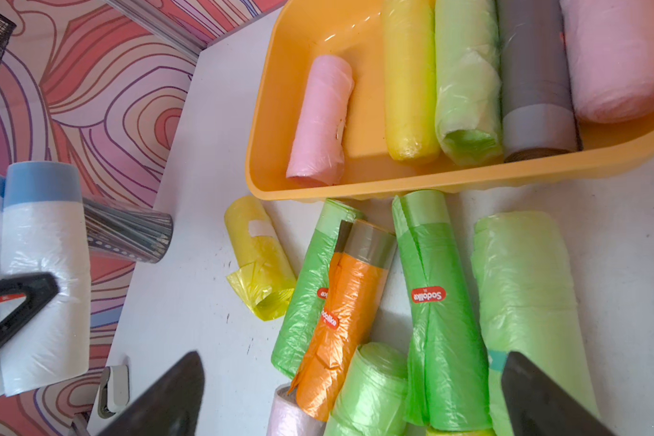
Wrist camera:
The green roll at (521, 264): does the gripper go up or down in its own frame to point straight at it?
down

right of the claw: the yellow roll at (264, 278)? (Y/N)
N

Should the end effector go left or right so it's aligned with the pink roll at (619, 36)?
right

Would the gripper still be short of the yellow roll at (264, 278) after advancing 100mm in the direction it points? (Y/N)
Y

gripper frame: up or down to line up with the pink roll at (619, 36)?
up

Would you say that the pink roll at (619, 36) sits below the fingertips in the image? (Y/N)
N

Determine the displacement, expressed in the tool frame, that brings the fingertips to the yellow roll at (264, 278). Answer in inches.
left by 3.5in, down by 5.2in, forward by 7.4in

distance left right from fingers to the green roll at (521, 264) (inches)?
right by 3.9in

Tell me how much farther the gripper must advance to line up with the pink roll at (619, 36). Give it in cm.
14.8cm

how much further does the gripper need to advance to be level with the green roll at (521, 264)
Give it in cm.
8.8cm

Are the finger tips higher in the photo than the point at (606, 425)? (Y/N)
Y

